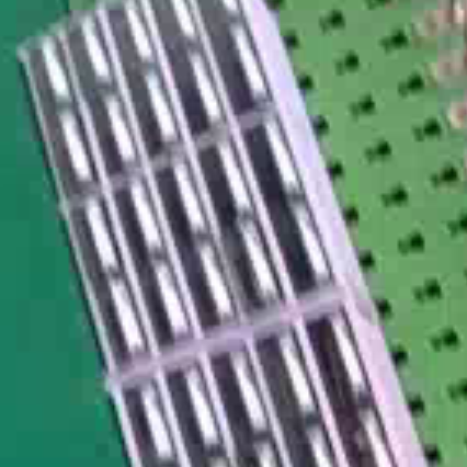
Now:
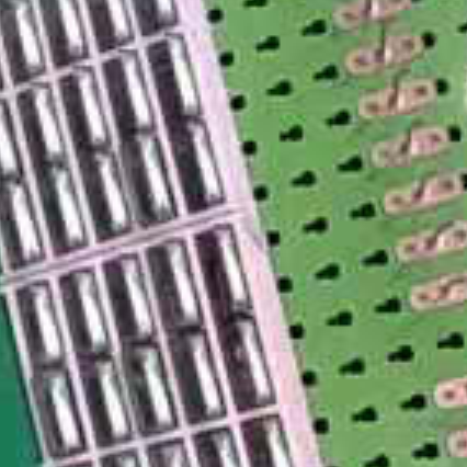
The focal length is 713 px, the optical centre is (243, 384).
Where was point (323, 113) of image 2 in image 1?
[428, 172]
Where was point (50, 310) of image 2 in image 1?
[159, 408]
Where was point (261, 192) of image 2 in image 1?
[367, 259]
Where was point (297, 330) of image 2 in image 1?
[417, 405]
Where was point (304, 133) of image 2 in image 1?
[408, 195]
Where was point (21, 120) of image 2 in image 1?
[118, 214]
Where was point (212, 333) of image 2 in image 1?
[330, 424]
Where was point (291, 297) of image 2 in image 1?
[407, 370]
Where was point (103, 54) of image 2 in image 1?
[198, 141]
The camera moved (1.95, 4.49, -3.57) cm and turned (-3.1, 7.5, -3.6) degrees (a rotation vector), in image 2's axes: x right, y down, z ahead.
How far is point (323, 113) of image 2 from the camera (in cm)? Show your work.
Match in image 1: (428, 172)
Lens distortion: small
With the camera's turn undone = (428, 172) rotated by (3.1, -7.5, 3.6) degrees = (347, 145)
Shift in y = 145 − 113 = 32 px
Pixels from centre = 145 − 384 = -239 px
Depth = (focal length × move down − pixels from centre × move ahead) / shift = (713 × 4.49 − (-239) × (-3.57)) / 32 = (3201.37 − 853.23) / 32 = 2348.14 / 32 = 73.4 cm
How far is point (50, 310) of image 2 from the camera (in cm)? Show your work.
Match in image 1: (159, 408)
Lens distortion: small
With the camera's turn undone = (159, 408) rotated by (3.1, -7.5, 3.6) degrees = (62, 361)
Shift in y = 361 − 310 = 51 px
Pixels from centre = 361 − 384 = -23 px
Depth = (focal length × move down − pixels from centre × move ahead) / shift = (713 × 4.49 − (-23) × (-3.57)) / 51 = (3201.37 − 82.11) / 51 = 3119.26 / 51 = 61.2 cm
